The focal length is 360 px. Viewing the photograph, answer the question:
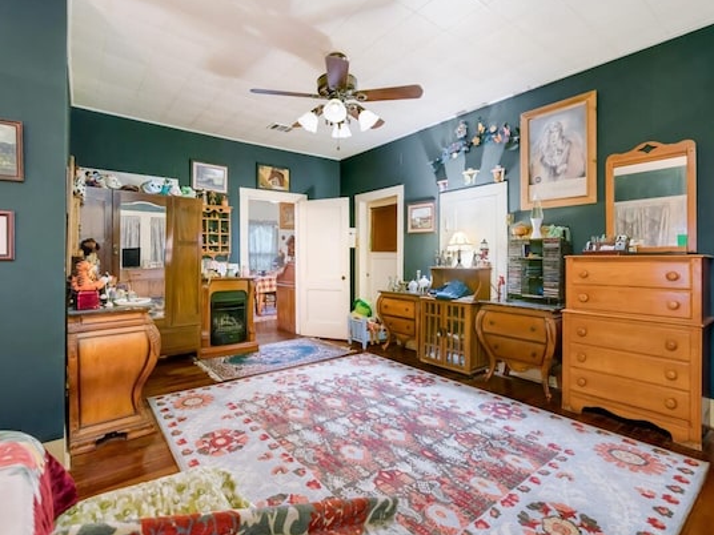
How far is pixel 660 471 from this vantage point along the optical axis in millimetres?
2169

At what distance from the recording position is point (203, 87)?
12.0ft

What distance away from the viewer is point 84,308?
2623 mm

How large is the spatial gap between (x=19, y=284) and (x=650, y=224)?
15.0ft

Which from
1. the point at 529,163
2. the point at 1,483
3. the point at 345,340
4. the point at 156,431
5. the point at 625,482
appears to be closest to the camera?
the point at 1,483

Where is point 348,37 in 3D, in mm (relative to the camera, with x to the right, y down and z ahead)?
(-73, -1821, 2822)

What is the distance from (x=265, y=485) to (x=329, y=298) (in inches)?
148

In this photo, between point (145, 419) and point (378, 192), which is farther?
point (378, 192)

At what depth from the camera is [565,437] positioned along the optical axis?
257 centimetres

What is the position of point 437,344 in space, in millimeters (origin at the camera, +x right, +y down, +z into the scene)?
(917, 875, 4164)

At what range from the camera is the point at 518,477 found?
211 centimetres

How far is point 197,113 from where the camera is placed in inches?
171

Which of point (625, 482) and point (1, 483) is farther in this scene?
point (625, 482)

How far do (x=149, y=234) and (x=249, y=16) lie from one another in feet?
9.01

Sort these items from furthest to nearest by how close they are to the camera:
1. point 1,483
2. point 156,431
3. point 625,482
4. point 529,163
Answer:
1. point 529,163
2. point 156,431
3. point 625,482
4. point 1,483

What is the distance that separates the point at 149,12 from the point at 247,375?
324 cm

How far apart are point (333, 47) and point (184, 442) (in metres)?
3.21

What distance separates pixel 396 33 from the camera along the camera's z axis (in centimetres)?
279

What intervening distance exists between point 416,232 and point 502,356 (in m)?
2.12

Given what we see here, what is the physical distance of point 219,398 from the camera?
320cm

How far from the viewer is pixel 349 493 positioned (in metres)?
1.96

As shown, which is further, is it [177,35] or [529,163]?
[529,163]

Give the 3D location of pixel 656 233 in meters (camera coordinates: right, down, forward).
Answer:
(2.46, -0.28, 3.01)
